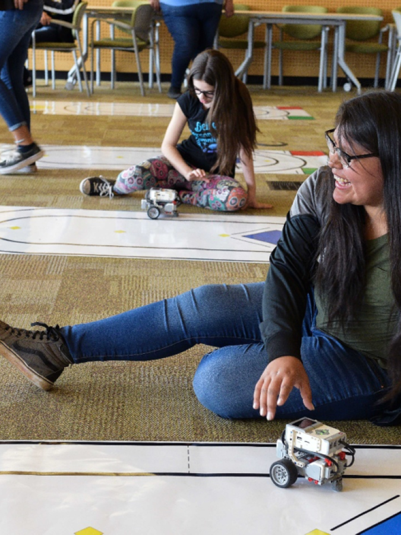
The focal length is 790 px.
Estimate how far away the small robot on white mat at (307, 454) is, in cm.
143.8
